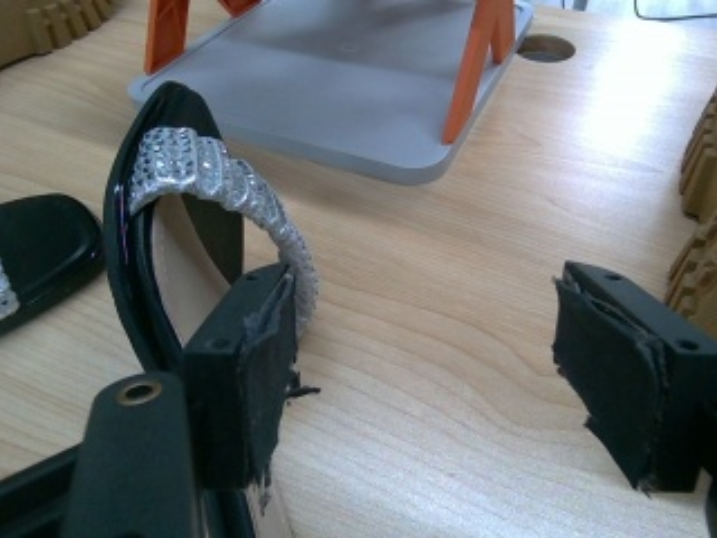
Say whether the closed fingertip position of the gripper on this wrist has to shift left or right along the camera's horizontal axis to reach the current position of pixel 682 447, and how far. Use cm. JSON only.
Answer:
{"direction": "right", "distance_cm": 3.3}

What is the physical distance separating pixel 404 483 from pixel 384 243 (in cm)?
12.0

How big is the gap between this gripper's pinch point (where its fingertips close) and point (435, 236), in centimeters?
14.8

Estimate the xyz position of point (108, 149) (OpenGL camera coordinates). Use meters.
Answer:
(-0.164, 0.079, -0.328)

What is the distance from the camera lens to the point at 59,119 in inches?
13.96

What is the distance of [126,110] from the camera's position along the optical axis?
0.358 m

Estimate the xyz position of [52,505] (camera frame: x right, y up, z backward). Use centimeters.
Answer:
(-4.0, -3.1, -6.5)

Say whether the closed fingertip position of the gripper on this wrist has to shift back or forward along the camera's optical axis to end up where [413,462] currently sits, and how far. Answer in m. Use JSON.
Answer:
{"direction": "forward", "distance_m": 0.070}

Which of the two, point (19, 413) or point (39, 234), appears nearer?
point (19, 413)

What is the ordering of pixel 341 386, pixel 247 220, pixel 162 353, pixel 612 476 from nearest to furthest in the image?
pixel 162 353 → pixel 612 476 → pixel 341 386 → pixel 247 220

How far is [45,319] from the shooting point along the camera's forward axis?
0.238 metres

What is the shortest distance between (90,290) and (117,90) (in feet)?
0.658

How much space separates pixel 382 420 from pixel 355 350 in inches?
1.34

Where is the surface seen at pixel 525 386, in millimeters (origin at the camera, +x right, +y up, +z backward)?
(69, -49, -197)

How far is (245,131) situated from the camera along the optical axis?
317 mm

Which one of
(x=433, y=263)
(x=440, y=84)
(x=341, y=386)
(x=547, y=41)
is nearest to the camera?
(x=341, y=386)

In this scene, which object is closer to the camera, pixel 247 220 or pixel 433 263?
pixel 433 263

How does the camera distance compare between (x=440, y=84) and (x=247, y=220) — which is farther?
(x=440, y=84)

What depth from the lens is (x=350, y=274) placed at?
243mm

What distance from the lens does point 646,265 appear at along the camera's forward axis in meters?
0.233

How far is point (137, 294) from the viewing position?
142 mm

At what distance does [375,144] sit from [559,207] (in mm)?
113

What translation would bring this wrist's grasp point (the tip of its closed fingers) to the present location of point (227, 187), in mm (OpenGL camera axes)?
(-56, 32, -44)

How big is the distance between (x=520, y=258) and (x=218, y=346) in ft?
0.654

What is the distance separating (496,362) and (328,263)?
0.096m

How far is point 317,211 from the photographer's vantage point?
0.898 feet

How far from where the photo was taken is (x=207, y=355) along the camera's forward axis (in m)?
0.069
